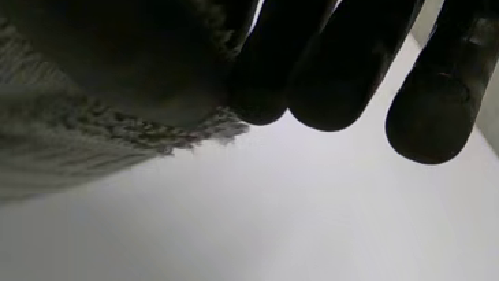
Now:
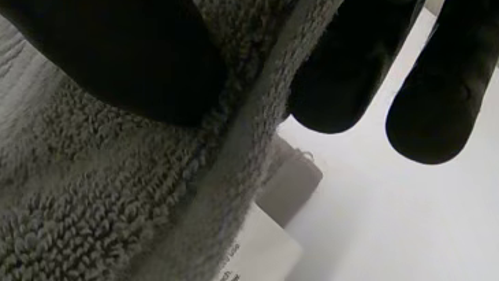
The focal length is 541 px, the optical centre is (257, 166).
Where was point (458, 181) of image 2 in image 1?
[421, 255]
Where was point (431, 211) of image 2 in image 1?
[390, 277]
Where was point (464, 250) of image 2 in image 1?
out of view
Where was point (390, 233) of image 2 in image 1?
out of view
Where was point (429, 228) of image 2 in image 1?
out of view
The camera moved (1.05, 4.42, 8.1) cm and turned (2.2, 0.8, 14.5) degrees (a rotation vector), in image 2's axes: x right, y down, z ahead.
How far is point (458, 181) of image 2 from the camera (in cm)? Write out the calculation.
Same point in image 1: (421, 255)
Lens distortion: small
With the camera's turn undone = (421, 255) rotated by (-2.2, -0.8, -14.5) degrees = (433, 233)
Shift in y = 233 - 181 = 52 px
Pixels from centre = 233 - 166 = 67 px
Depth = (focal length * move down - pixels from centre * move ahead) / shift = (541 * 4.42 - 67 * 8.1) / 52 = (2391.22 - 542.7) / 52 = 1848.52 / 52 = 35.5 cm
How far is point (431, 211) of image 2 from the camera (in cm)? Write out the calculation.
Same point in image 1: (390, 277)
Lens distortion: small
With the camera's turn undone = (390, 277) rotated by (-2.2, -0.8, -14.5) degrees = (409, 262)
Shift in y = 262 - 211 = 51 px
Pixels from centre = 262 - 166 = 96 px
Depth = (focal length * move down - pixels from centre * move ahead) / shift = (541 * 4.42 - 96 * 8.1) / 51 = (2391.22 - 777.6) / 51 = 1613.62 / 51 = 31.6 cm
